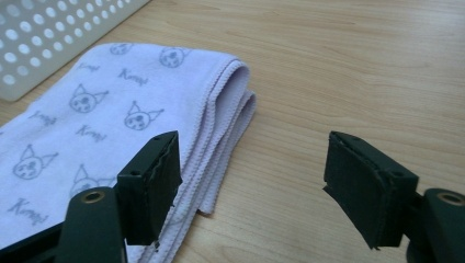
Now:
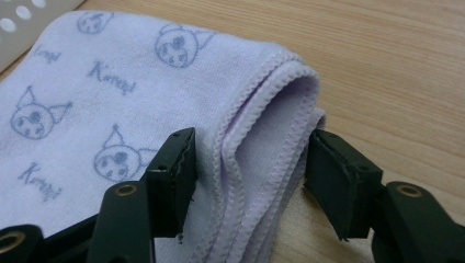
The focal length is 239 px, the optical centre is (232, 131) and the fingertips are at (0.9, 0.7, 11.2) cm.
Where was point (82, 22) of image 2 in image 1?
[113, 48]
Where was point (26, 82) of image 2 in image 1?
[78, 82]
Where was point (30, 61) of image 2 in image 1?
[78, 71]
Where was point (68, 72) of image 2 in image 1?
[105, 76]
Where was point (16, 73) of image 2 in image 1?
[70, 78]
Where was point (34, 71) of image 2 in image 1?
[82, 76]
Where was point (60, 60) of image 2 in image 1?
[100, 70]
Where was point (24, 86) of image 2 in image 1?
[76, 84]
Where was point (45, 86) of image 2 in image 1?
[91, 83]
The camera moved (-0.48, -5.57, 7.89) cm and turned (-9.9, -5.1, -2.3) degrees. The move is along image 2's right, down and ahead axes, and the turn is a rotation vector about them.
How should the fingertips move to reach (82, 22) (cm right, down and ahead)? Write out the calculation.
Same point in image 1: (113, 48)
Lens distortion: small
Without the rotation = (113, 48) rotated by (9.9, 5.1, 2.3) degrees = (135, -2)
Disparity in x = 135 - 82 = 53 px
Pixels from centre = 135 - 232 = -97 px
Depth = (focal length * move right - pixels from centre * move ahead) / disparity = (239 * (-0.48) - (-97) * 7.89) / 53 = (-114.72 - (-765.33)) / 53 = 650.61 / 53 = 12.3 cm
Right of the camera = (x - centre x) * depth / focal length = (82 - 232) * 12.3 / 239 = -7.7 cm
Down from the camera = (y - centre y) * depth / focal length = (22 - 131) * 12.3 / 239 = -5.6 cm
From the fingertips = (right, down, depth) - fingertips = (-7.7, -5.6, 12.3) - (0.9, 0.7, 11.2) = (-8.6, -6.3, 1.1) cm
Between the fingers? no
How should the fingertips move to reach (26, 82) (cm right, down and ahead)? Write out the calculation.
Same point in image 1: (78, 82)
Lens distortion: small
Without the rotation = (78, 82) rotated by (9.9, 5.1, 2.3) degrees = (102, 35)
Disparity in x = 102 - 26 = 76 px
Pixels from centre = 102 - 232 = -130 px
Depth = (focal length * move right - pixels from centre * move ahead) / disparity = (239 * (-0.48) - (-130) * 7.89) / 76 = (-114.72 - (-1025.7)) / 76 = 910.98 / 76 = 12.0 cm
Right of the camera = (x - centre x) * depth / focal length = (26 - 232) * 12.0 / 239 = -10.3 cm
Down from the camera = (y - centre y) * depth / focal length = (82 - 131) * 12.0 / 239 = -2.5 cm
From the fingertips = (right, down, depth) - fingertips = (-10.3, -2.5, 12.0) - (0.9, 0.7, 11.2) = (-11.2, -3.2, 0.8) cm
Between the fingers? no
